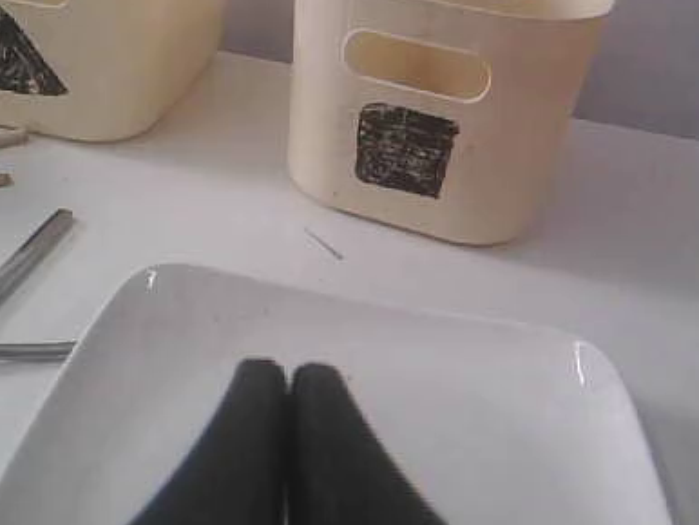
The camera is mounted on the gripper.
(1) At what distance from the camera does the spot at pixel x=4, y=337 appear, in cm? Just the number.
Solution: 41.2
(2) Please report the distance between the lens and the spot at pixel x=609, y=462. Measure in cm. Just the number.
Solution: 37.7
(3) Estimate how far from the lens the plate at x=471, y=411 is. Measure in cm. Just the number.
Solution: 40.1
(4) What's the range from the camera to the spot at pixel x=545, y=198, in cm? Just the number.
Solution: 59.4
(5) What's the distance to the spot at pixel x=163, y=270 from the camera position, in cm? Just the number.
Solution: 42.3
